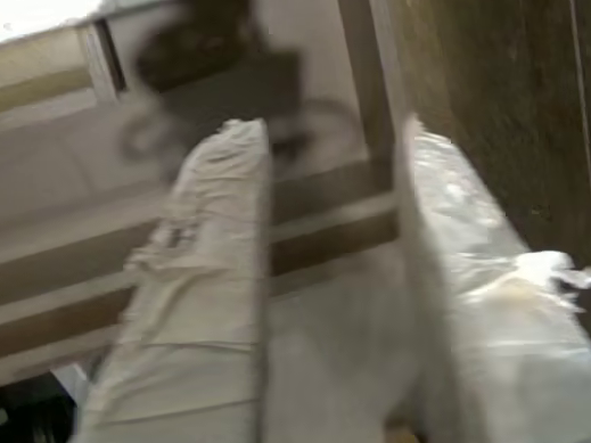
- nearest pick (pixel (257, 24), pixel (543, 17)): pixel (543, 17)
- sensor-to-pixel (293, 55) distance: 80.6 cm
- viewer distance to pixel (240, 73): 80.4 cm
- pixel (87, 249) camera depth: 82.6 cm
- pixel (323, 65) depth value: 81.6 cm
- depth at pixel (31, 237): 80.2 cm
